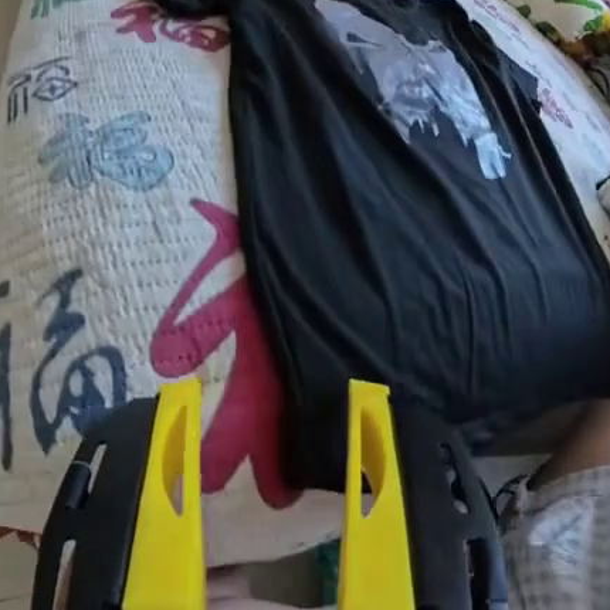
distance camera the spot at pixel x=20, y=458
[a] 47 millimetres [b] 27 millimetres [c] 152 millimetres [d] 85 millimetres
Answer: c
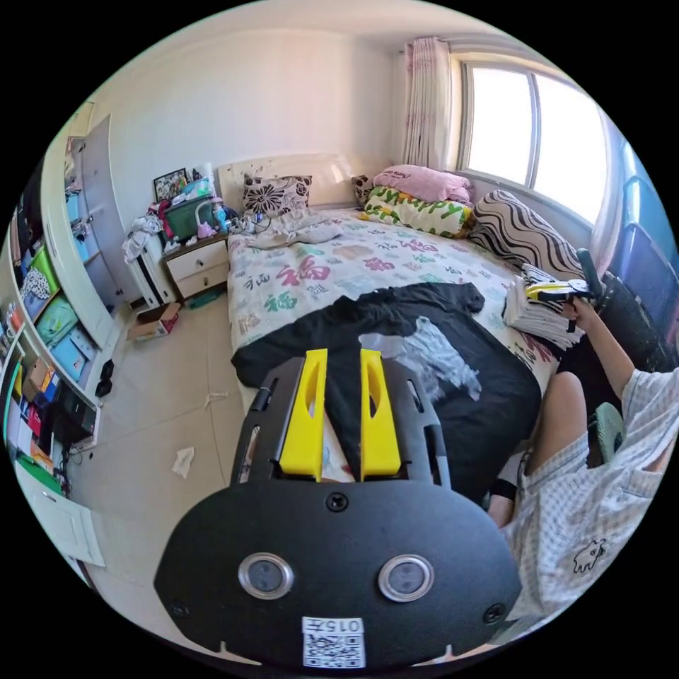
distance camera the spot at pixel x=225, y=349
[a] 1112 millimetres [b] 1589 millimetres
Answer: a
